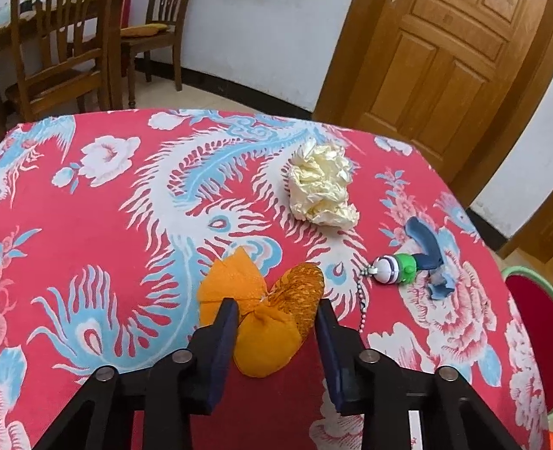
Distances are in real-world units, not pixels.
**The spot at pixel <253, 221> to the spot at pixel <267, 356>, how far? Reply in plain English.**
~9.6 cm

**The spot at pixel <110, 212> to the spot at pixel <145, 351>, how far? Reply in plain English.**
~9.9 cm

**The spot at pixel <394, 123> to the spot at pixel <459, 311>, how far? Reply in plain English.**
~143.7 cm

**What depth would a depth sensor at the camera report for the spot at pixel <253, 221>? Reply in plain English.**
Estimated at 18.0 cm.

**Camera-wise, the spot at pixel <459, 311> or the spot at pixel <145, 351>, which is closer? Reply in plain English.**
Should be the spot at pixel <145, 351>.

**How far is the spot at pixel <110, 212> from me, looking through this camera? Reply in plain English.**
Approximately 15.7 cm.

**How far back is the spot at pixel <394, 123> relative to the spot at pixel <415, 264>, as seen by the camera? Reply in plain English.**
117.3 cm farther.

**Camera distance of the spot at pixel <267, 356>? Reply in plain English.**
I'd say 10.5 cm.

